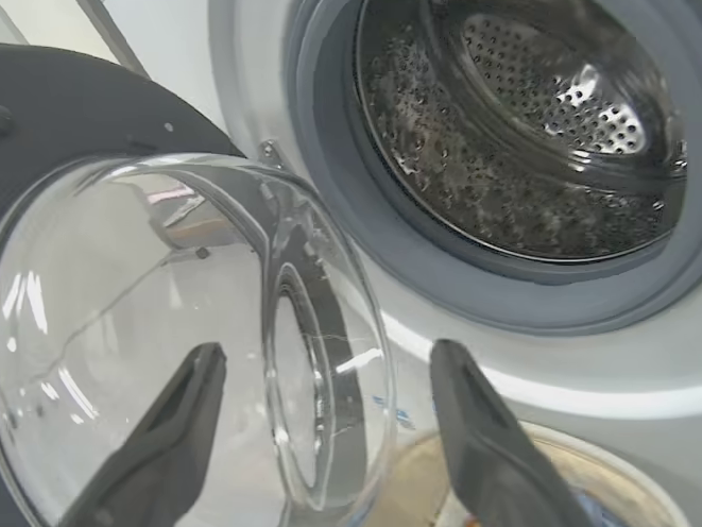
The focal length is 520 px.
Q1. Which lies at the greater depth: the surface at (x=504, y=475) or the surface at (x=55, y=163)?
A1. the surface at (x=55, y=163)

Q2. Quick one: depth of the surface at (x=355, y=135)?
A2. 50.3 cm

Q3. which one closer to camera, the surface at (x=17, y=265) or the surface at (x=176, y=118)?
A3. the surface at (x=17, y=265)

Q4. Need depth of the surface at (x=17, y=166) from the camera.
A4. 25.8 cm

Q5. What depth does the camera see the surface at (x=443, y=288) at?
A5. 51.8 cm

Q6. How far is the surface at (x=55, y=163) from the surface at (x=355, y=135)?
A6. 28.8 cm

